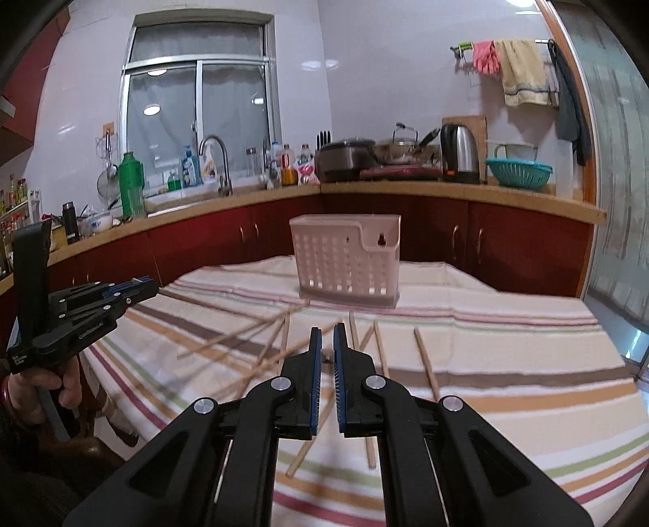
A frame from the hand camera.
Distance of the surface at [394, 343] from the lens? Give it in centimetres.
Approximately 31.8 cm.
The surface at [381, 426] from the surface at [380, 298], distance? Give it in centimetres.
Approximately 34.7 cm.
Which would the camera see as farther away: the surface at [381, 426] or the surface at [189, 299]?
The surface at [189, 299].
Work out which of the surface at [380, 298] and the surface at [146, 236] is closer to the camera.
The surface at [380, 298].
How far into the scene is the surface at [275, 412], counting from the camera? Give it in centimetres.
Approximately 6.6 cm.
